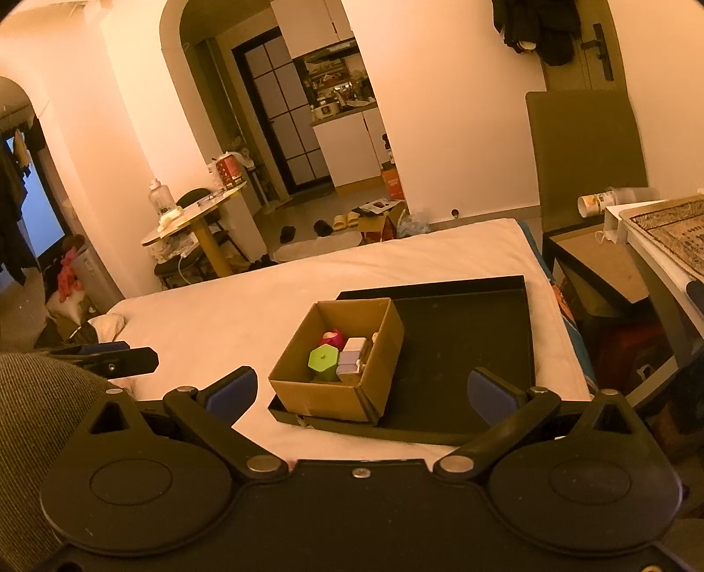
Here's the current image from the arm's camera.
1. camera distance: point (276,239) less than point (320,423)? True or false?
False
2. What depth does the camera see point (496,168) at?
As far as I can tell, point (496,168) is 1.63m from the camera.
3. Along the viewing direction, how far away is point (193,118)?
As far as I can tell, point (193,118) is 1.72m from the camera.
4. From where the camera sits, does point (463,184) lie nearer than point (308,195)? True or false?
True
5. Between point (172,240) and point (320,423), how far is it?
Measured point to point, point (320,423) and point (172,240) are 1.94m apart.
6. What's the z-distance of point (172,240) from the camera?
From where the picture was taken, point (172,240) is about 1.91m away.
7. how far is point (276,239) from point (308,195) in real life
distance from point (308,195) to point (276,239) is roughly 1.00m
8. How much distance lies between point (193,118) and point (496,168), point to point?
A straight line from point (193,118) to point (496,168) would be 1.90m long.
